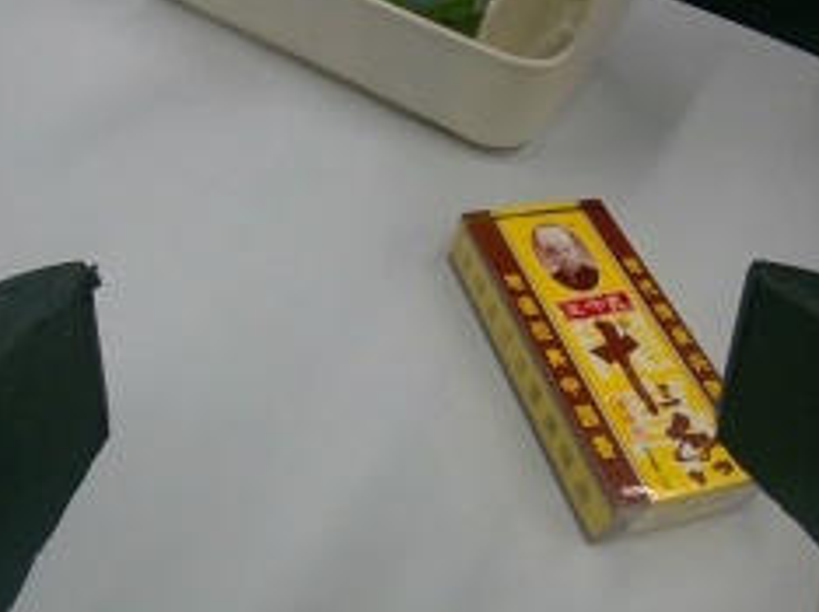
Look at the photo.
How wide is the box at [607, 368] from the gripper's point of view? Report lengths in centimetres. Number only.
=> 6.3
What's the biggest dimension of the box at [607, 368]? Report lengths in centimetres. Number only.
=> 12.0
